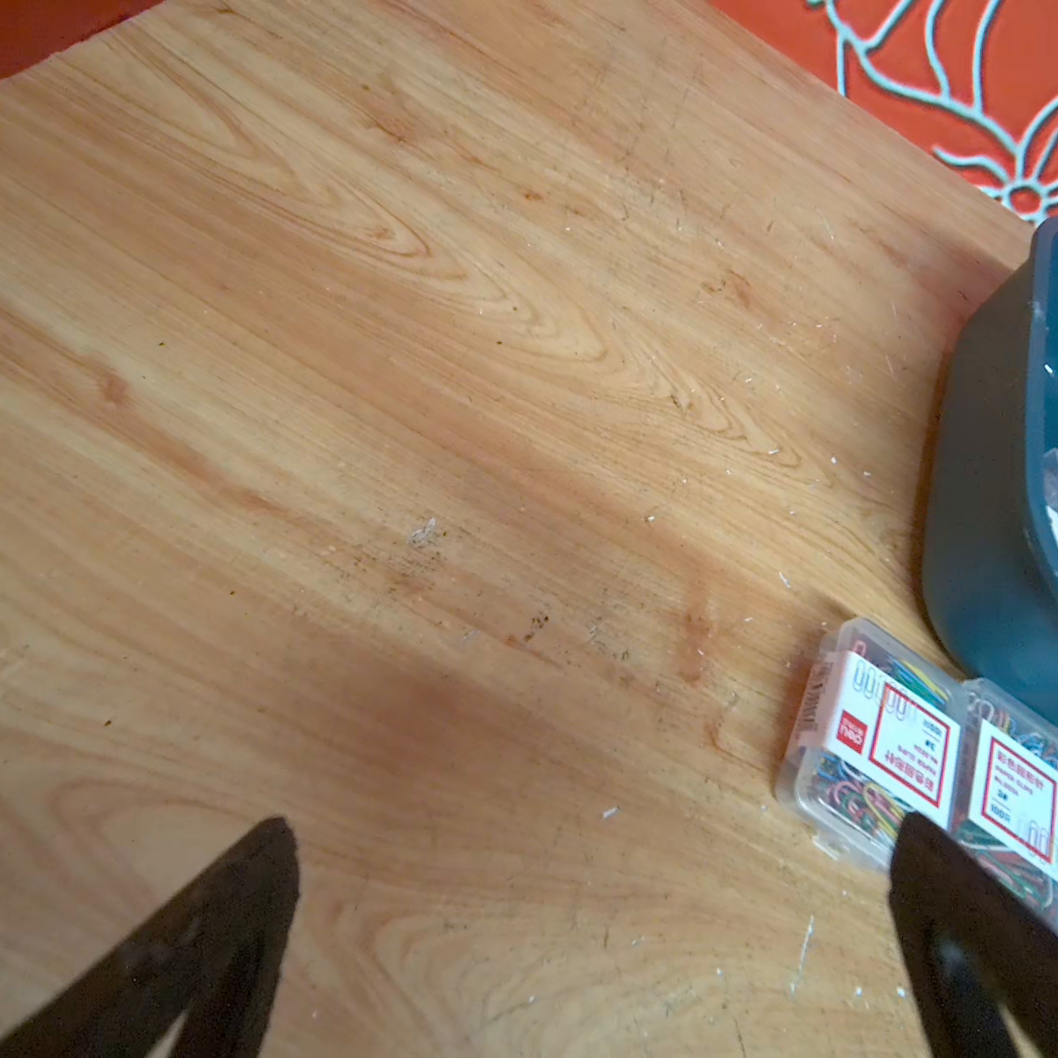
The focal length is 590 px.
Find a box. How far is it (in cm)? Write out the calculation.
Location: (874, 743)
Endpoints: (796, 721), (957, 770)
Size in pixels = √((957 − 796)² + (770 − 721)²) = 168 px
Real size ≈ 5.4 cm
Distance = focal length × real size ÷ size in pixels = 590 × 5.4 ÷ 168 = 19.0 cm
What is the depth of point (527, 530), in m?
0.216
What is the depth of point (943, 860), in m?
0.081
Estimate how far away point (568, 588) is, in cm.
21.2
